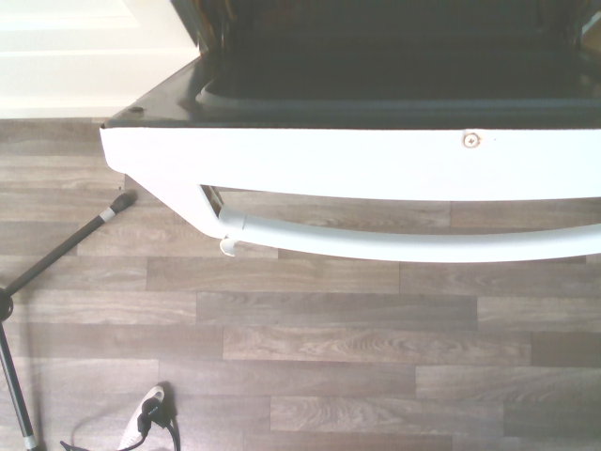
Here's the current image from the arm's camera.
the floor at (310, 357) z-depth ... 108 cm
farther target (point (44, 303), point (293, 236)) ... point (44, 303)
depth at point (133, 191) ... 109 cm
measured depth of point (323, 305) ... 108 cm
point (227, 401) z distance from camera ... 107 cm
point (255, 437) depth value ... 107 cm
